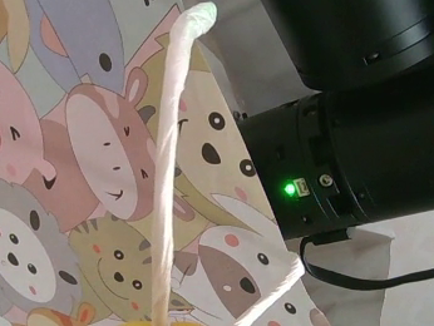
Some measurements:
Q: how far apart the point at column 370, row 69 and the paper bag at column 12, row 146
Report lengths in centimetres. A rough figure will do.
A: Around 13 cm
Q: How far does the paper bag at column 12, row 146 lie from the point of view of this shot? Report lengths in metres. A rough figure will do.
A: Around 0.19 m
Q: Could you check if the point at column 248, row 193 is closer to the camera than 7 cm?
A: No
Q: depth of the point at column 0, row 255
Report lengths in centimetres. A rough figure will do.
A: Around 22 cm
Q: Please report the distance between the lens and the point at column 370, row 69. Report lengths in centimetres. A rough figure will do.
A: Around 15 cm
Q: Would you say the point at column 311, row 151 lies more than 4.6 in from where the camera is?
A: Yes
